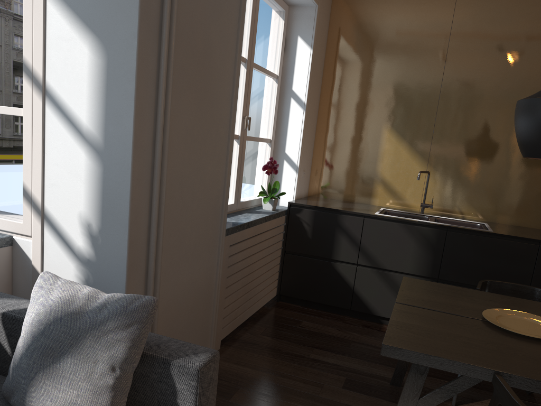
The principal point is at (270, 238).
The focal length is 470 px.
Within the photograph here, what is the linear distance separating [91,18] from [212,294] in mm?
1604

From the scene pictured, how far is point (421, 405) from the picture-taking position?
1.77 meters

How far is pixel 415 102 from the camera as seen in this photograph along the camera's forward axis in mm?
4126

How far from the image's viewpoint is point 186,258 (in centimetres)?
245

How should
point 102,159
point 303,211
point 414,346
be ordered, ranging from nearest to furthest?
point 414,346
point 102,159
point 303,211

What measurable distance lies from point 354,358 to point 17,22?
55234mm

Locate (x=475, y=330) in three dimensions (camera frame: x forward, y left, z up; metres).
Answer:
(1.97, -0.86, -0.39)

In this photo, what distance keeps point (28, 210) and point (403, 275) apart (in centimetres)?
272

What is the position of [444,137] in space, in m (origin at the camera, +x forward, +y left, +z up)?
(4.09, -1.52, 0.88)

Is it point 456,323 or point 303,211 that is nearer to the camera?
point 456,323

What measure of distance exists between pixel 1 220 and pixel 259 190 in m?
20.7

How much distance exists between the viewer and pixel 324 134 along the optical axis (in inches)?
175

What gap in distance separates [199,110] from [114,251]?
83 cm

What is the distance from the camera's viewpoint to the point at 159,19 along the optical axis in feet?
6.20

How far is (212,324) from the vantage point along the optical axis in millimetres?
2900

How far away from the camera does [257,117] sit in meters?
17.9

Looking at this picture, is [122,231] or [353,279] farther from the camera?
[353,279]

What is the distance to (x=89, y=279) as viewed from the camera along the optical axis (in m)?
2.04

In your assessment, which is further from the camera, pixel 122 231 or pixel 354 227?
pixel 354 227

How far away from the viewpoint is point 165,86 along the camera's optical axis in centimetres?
194

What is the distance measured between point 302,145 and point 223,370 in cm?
212

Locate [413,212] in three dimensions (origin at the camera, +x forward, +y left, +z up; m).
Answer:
(4.17, -1.27, 0.23)

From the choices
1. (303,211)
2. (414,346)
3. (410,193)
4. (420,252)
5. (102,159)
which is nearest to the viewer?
(414,346)
